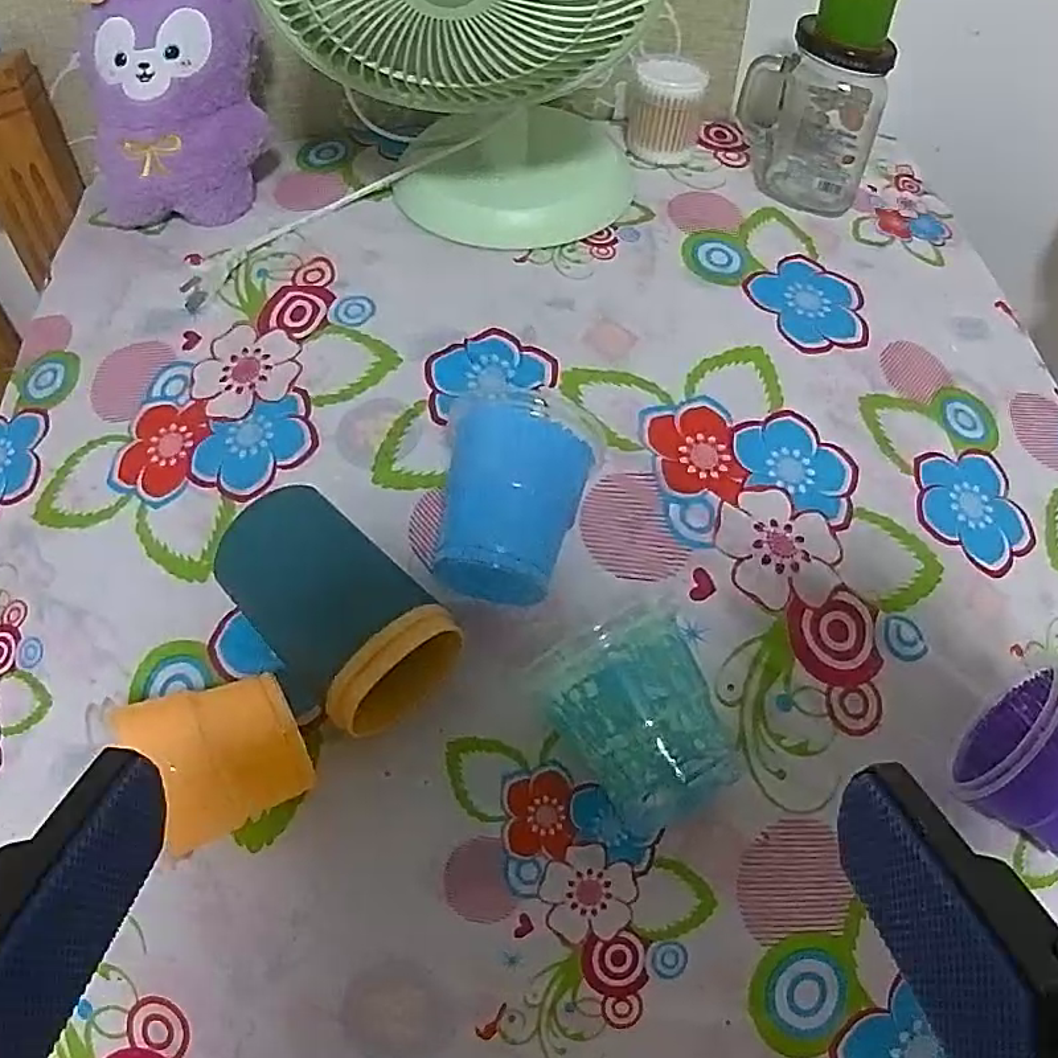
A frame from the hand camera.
Query: Which way should a virtual pan shift the view, right or left, so that the orange cup at (226,749) drifts toward the edge?
Result: right
Query: Scanning the image like a line of English text, which would you come to first, the orange cup at (226,749) or the purple plastic cup at (1034,761)?
Result: the orange cup
Query: To widen the gap between the purple plastic cup at (1034,761) and the blue cup at (513,487) by nudging only the blue cup at (513,487), which side of the blue cup at (513,487) do you touch, left or right, in the camera's view?
Result: right
